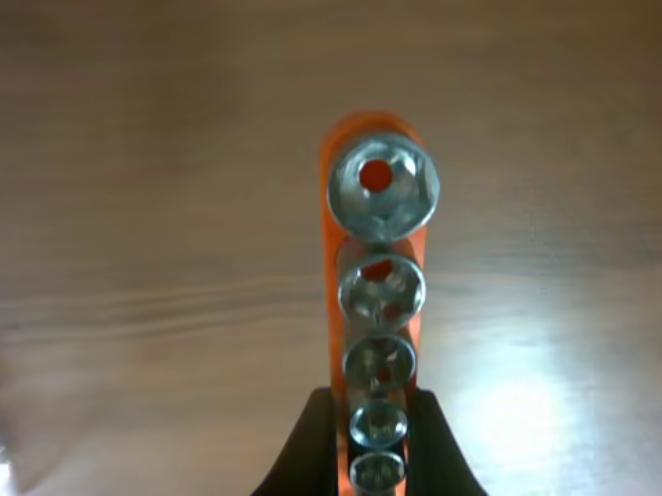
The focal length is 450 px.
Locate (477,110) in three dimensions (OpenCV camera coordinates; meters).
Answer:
(0.076, -0.070, 0.223)

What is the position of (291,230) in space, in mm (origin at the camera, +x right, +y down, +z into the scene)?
(-20, -9, 239)

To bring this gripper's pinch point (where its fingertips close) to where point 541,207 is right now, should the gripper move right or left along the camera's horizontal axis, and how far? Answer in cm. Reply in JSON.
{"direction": "right", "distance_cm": 10.7}

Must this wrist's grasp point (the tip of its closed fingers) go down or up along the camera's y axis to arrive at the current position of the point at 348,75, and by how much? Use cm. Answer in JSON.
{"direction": "up", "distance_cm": 12.0}

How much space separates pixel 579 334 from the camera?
253mm

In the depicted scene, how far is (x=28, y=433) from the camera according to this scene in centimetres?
26.9

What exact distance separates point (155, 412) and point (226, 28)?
212mm

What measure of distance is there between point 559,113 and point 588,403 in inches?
6.98

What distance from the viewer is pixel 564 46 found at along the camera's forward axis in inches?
8.46

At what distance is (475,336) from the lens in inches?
10.00

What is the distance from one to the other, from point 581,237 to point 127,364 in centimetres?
26.4

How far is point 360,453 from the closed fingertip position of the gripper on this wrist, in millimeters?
17

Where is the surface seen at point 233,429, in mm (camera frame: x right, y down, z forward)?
(-57, 107, 269)

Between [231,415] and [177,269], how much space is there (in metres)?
0.092

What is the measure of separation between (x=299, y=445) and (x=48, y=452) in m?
0.273

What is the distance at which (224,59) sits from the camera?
21.9cm

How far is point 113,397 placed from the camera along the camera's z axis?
0.865 ft

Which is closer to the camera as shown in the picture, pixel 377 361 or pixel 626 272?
pixel 377 361

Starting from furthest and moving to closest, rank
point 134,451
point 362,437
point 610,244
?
1. point 134,451
2. point 610,244
3. point 362,437

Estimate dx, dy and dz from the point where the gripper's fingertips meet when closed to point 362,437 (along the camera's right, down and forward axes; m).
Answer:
(-0.003, -0.002, -0.019)

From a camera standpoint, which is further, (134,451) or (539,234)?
(134,451)

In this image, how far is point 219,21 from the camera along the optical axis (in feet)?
0.704

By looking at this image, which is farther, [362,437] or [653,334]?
[653,334]

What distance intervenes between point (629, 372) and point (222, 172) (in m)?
0.267

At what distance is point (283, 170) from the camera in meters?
0.232

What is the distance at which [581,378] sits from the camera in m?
0.261

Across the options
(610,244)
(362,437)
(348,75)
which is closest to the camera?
(362,437)
